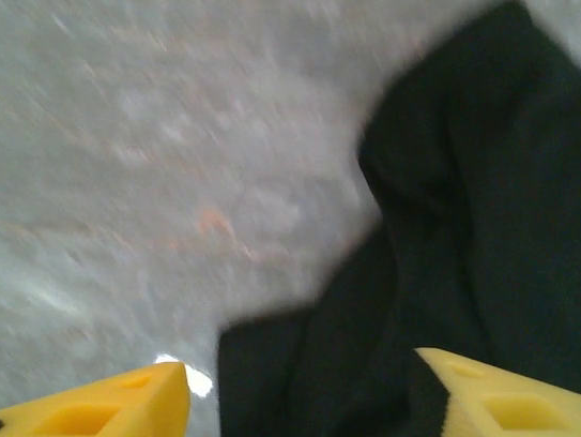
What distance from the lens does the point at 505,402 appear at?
72 mm

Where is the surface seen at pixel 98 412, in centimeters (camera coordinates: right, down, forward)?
(-3.2, 3.3, 7.1)

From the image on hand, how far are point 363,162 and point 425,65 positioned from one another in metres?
0.059

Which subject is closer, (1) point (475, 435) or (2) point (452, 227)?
(1) point (475, 435)

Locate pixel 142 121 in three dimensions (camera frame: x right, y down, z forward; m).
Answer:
(-0.080, -0.052, 0.226)

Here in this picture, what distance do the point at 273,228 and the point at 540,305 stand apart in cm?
14.4

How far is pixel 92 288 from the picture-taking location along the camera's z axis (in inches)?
9.17

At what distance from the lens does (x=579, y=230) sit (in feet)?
0.710

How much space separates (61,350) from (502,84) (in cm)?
28.0

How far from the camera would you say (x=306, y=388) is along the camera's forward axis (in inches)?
8.65

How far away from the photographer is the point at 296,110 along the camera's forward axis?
221 millimetres

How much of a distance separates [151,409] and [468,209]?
0.638 feet

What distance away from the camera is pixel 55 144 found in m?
0.230

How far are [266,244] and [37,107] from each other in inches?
5.78

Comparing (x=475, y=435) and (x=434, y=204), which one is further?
(x=434, y=204)

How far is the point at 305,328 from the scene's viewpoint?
225 millimetres

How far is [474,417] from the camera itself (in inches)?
2.56

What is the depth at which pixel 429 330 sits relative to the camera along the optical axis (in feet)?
0.703

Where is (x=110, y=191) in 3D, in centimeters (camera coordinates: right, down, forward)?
(-9.8, -1.5, 22.9)

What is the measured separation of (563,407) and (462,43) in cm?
19.3
